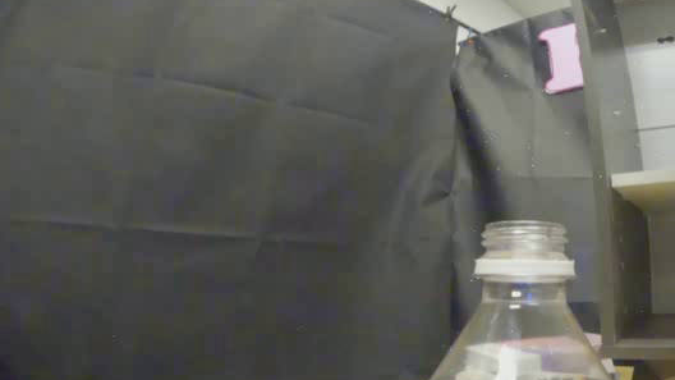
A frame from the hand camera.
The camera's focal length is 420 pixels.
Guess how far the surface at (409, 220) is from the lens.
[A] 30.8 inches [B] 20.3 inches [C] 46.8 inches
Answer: C
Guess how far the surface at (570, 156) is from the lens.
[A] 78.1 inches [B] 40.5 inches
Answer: B
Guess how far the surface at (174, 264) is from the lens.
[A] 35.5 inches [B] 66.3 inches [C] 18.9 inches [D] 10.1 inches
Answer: A
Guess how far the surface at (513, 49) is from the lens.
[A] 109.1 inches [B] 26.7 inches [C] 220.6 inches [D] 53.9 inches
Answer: D
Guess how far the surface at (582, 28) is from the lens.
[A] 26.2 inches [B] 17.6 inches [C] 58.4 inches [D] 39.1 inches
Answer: B
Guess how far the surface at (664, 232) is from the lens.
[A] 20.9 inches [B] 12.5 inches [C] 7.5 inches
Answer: A
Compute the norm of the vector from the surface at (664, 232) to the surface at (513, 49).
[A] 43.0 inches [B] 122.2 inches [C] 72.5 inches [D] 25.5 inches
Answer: A
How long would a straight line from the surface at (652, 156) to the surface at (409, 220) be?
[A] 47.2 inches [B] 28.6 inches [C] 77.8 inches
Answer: B
